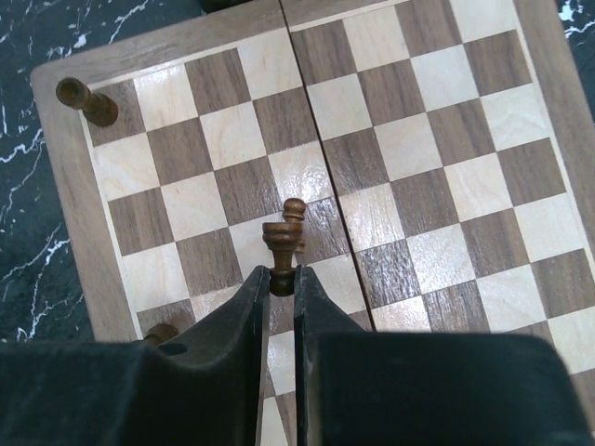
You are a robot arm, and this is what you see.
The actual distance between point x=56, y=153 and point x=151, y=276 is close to 85 millimetres.
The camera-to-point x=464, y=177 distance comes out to 211 millimetres.
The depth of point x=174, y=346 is 75 millimetres.
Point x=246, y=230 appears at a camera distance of 212 millimetres.
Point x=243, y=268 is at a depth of 212 millimetres.
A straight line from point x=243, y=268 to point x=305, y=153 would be 68 millimetres long.
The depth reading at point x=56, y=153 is 219 millimetres.
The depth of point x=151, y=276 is 214 millimetres.
